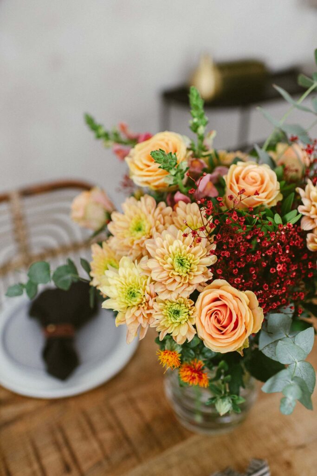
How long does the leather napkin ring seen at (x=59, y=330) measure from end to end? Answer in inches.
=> 2.0
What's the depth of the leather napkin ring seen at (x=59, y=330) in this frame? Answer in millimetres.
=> 1051
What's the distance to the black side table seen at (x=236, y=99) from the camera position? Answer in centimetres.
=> 196.8
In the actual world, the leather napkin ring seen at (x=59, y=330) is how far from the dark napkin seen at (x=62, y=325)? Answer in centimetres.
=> 1.0
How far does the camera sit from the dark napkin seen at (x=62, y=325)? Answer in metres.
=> 1.055
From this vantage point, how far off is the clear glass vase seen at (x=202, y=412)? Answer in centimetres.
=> 93.0
